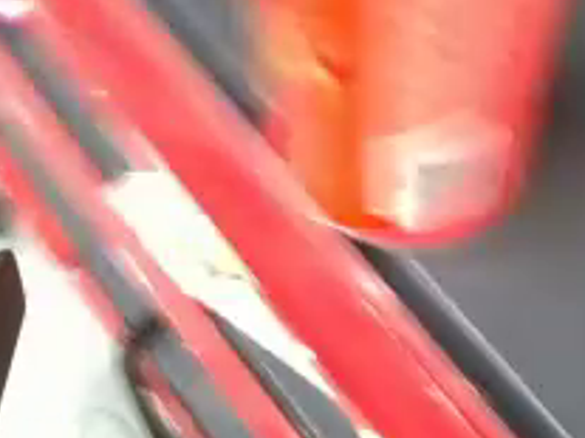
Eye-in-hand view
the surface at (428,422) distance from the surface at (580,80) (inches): 4.2
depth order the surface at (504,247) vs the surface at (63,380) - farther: surface at (63,380)
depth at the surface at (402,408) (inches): 9.0
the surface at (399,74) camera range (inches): 7.1
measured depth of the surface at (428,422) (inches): 8.8
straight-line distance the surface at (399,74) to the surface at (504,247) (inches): 2.9
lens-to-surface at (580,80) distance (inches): 10.3
